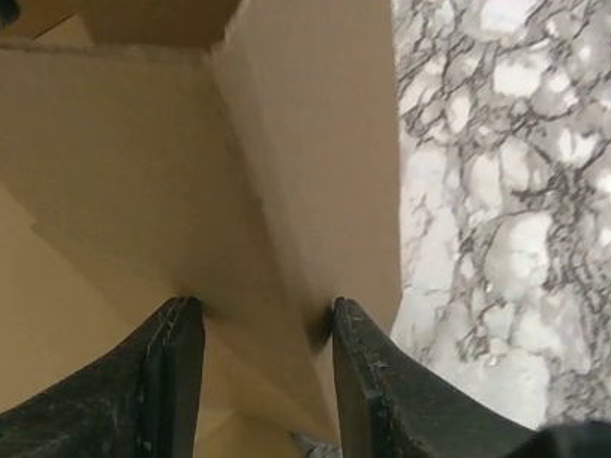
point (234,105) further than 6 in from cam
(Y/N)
N

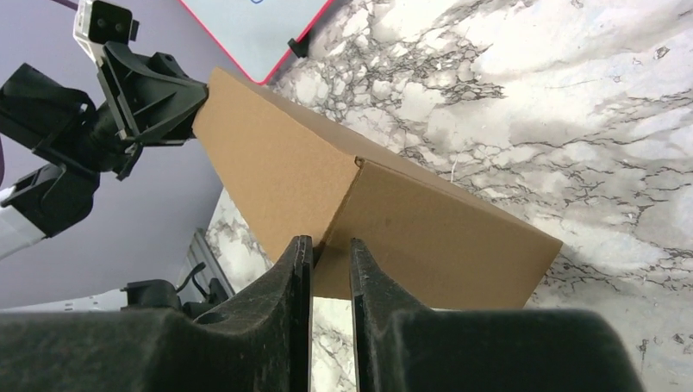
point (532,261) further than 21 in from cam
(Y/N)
N

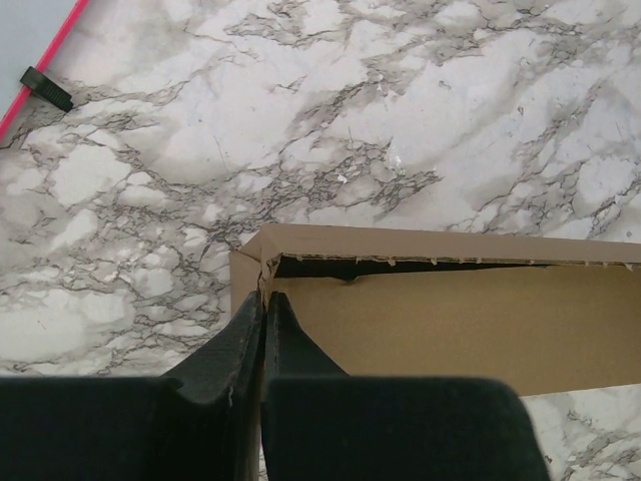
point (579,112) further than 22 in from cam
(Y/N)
N

